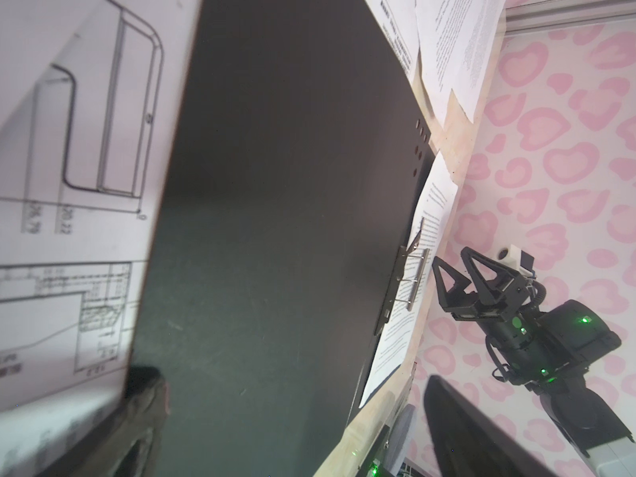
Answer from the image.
nearer the camera? the spot at pixel (523, 115) or the spot at pixel (213, 30)
Answer in a sentence.
Answer: It's the spot at pixel (213, 30).
Which is further into the scene, the spot at pixel (547, 352) or the spot at pixel (35, 222)? Tell me briefly.
Answer: The spot at pixel (547, 352), I'd say.
The spot at pixel (161, 158) — depth? Roughly is fine. Tell me briefly.
Answer: Somewhere near 7 cm.
Is the spot at pixel (559, 214) more in the foreground than the spot at pixel (144, 244)?
Answer: no
What's the length of the vector from the spot at pixel (213, 30) to the spot at pixel (144, 244)? Roughly is fine. Answer in a sentence.
Answer: It comes to 6 cm.
